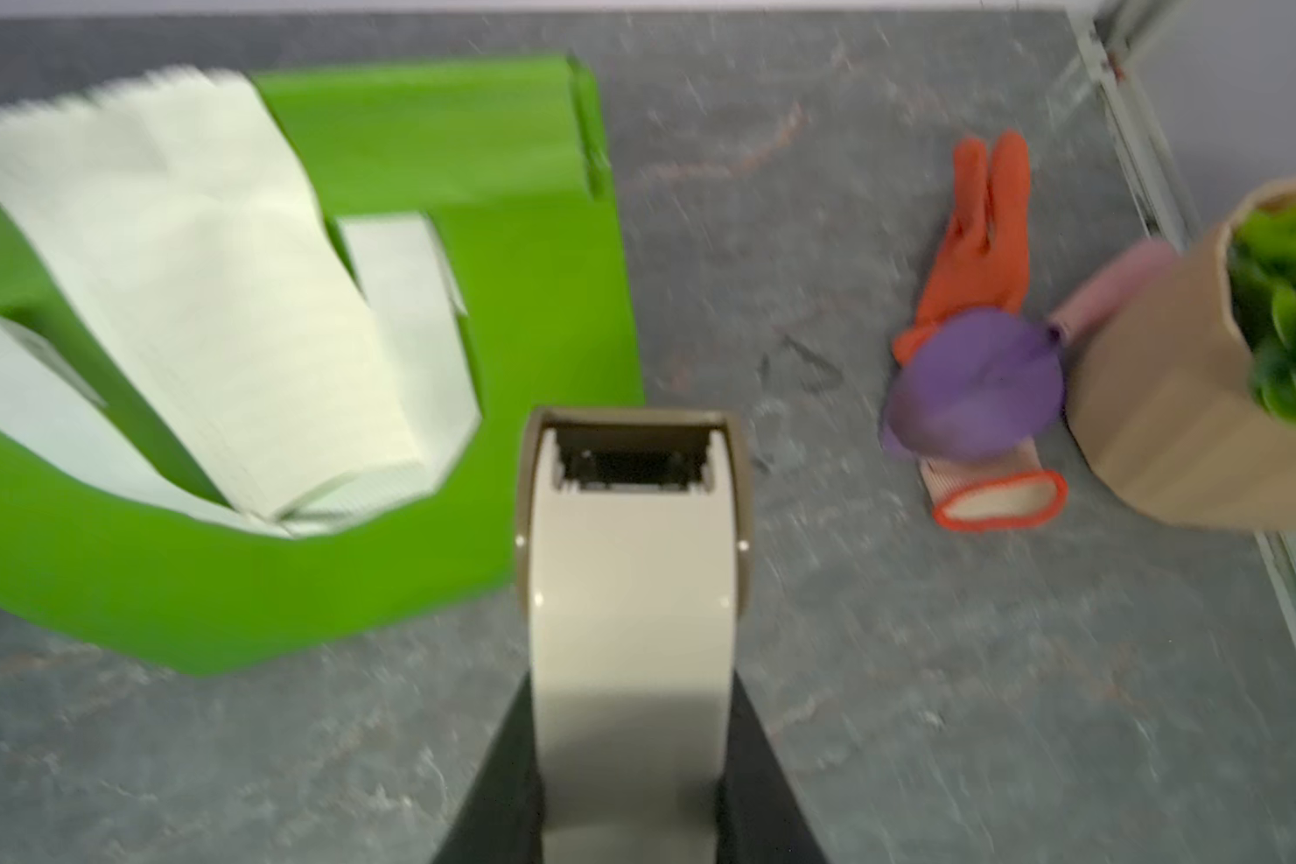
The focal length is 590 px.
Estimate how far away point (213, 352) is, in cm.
14.7
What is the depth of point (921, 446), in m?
0.33
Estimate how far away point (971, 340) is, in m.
0.34
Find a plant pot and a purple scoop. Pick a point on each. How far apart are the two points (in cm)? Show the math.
Plant pot: pixel (1201, 461), depth ~ 26.5 cm
Purple scoop: pixel (979, 389), depth ~ 33.3 cm
Difference in the image plane ~ 6.6 cm
Depth difference = 33.3 - 26.5 = 6.8 cm
Total distance = sqrt(difference in the image plane**2 + depth difference**2) = sqrt(6.6**2 + 6.8**2) = 9.5 cm
